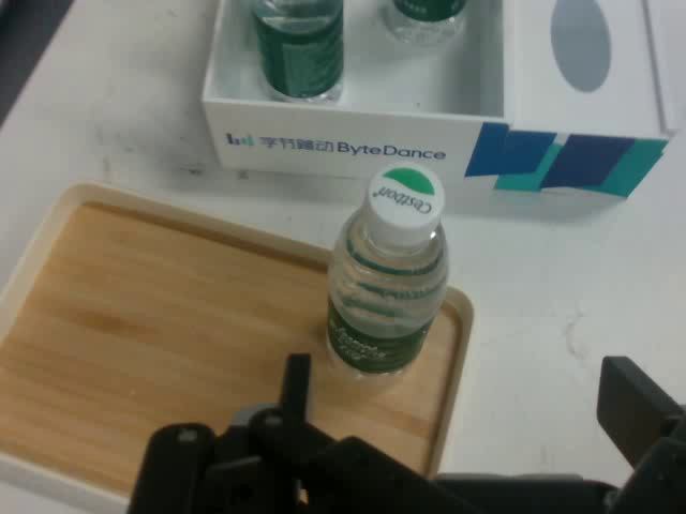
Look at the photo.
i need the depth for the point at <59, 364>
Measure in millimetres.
419 mm.
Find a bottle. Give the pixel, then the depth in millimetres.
<386, 284>, 301 mm
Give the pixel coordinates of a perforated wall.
Not in this picture.
